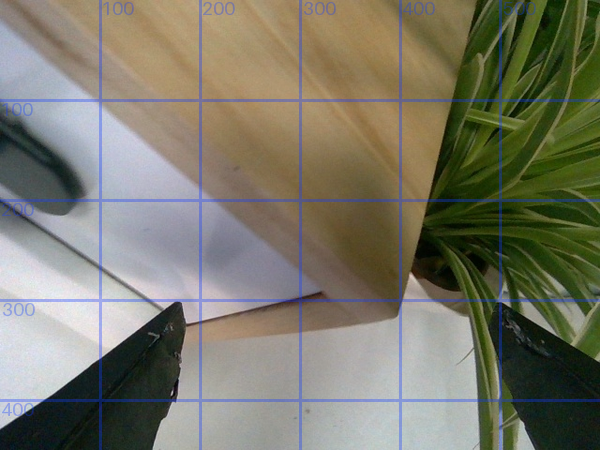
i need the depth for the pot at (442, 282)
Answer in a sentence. Seen from the camera, the pot at (442, 282) lies at a depth of 24.1 cm.
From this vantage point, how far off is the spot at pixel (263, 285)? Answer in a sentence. The spot at pixel (263, 285) appears at a camera distance of 9.2 cm.
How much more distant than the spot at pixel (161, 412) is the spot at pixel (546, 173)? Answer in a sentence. The depth gap between the spot at pixel (161, 412) and the farther spot at pixel (546, 173) is 8.9 cm.
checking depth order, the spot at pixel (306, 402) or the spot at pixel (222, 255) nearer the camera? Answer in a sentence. For the spot at pixel (306, 402) versus the spot at pixel (222, 255), closer to the camera is the spot at pixel (222, 255).
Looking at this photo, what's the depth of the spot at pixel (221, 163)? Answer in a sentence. Relative to the camera, the spot at pixel (221, 163) sits at a depth of 6.5 cm.
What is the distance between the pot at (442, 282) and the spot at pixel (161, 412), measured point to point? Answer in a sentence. The real-world distance between the pot at (442, 282) and the spot at pixel (161, 412) is approximately 19.7 cm.
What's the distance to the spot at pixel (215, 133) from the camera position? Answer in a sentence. In this image, the depth of the spot at pixel (215, 133) is roughly 6.4 cm.
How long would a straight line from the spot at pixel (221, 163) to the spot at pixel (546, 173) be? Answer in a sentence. From the spot at pixel (221, 163) to the spot at pixel (546, 173) it is 17.3 cm.
